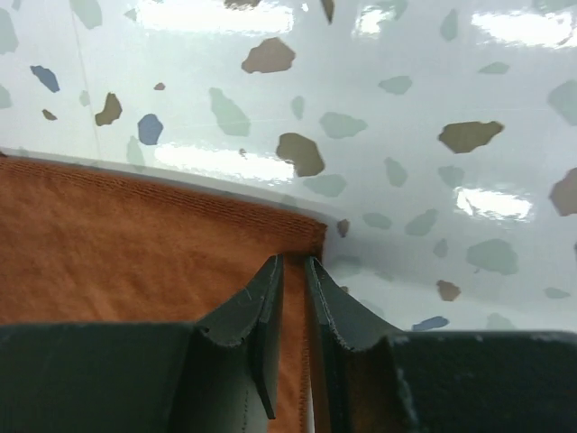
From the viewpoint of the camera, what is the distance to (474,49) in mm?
111

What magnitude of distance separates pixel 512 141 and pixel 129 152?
0.160m

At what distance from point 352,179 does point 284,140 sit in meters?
0.032

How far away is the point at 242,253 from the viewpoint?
0.555ft

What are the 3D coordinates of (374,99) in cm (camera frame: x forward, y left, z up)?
(12.7, -2.8, 4.4)

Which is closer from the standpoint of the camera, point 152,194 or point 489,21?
point 489,21

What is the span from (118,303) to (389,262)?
161 mm

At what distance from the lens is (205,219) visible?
167 mm

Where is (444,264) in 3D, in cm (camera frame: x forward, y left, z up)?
(14.5, -6.1, -1.8)

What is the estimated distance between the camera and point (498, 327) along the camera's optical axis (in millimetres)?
150

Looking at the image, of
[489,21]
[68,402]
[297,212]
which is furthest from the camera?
[297,212]

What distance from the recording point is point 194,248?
0.577ft

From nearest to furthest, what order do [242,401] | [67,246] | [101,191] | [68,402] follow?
1. [68,402]
2. [242,401]
3. [101,191]
4. [67,246]

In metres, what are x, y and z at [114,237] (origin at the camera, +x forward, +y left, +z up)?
(0.189, 0.097, -0.008)

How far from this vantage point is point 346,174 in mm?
141

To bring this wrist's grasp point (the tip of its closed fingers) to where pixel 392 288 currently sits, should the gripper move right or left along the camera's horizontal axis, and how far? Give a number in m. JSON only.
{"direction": "right", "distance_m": 0.044}

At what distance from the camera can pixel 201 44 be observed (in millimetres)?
136

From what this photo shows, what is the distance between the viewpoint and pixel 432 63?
11.7cm

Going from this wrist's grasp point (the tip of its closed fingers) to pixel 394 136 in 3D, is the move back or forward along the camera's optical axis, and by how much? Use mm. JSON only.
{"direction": "back", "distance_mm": 19}

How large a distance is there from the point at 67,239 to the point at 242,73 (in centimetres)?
14.4

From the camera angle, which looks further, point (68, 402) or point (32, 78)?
point (32, 78)

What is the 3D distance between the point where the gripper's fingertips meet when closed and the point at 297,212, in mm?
23

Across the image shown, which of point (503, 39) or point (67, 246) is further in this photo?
point (67, 246)

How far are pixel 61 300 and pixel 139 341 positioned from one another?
242mm

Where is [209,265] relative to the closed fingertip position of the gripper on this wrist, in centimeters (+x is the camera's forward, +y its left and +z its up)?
(2.9, 4.2, -0.4)

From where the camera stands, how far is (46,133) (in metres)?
0.178

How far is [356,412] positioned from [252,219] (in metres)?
0.117
